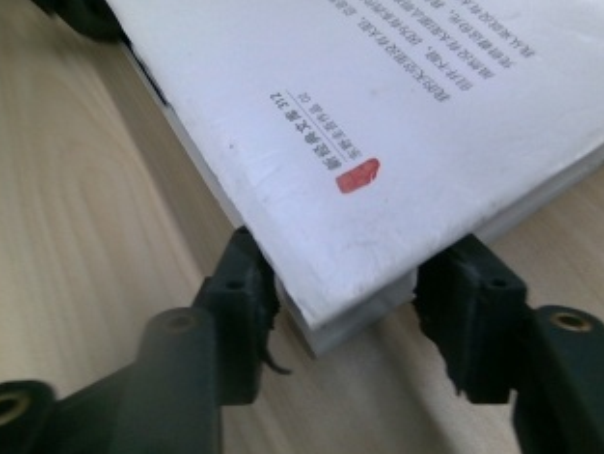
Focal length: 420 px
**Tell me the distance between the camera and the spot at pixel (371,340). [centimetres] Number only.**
11.6

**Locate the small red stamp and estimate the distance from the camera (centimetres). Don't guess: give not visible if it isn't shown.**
(359,174), 8.2 centimetres

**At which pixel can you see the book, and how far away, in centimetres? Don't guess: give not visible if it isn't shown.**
(365,103), 9.0 centimetres

